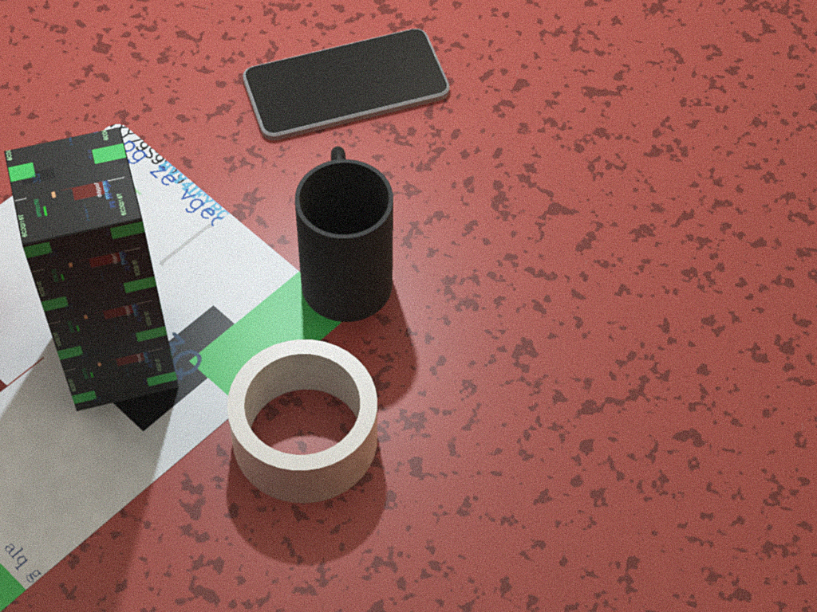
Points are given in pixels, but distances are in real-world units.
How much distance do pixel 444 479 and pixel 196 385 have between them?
0.605 ft

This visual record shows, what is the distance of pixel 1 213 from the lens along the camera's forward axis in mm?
1191

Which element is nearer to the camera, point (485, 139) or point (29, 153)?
point (29, 153)

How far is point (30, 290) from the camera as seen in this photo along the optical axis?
1154 millimetres

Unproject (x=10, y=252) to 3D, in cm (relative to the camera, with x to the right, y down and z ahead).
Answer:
(-28.9, -3.9, 117.2)

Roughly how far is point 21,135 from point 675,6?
532 mm

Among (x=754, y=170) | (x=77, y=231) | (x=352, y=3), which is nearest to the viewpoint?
(x=77, y=231)

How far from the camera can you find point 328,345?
3.531ft

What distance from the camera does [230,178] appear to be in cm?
121.2

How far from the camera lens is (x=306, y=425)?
3.603 feet

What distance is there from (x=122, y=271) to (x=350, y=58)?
1.174ft

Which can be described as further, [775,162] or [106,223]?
[775,162]

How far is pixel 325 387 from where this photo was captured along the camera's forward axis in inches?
43.55

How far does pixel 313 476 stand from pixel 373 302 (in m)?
0.15

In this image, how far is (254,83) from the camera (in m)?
1.25

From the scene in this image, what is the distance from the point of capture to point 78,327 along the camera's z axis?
3.342 feet

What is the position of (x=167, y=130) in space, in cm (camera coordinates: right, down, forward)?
(-18.5, -13.5, 123.6)
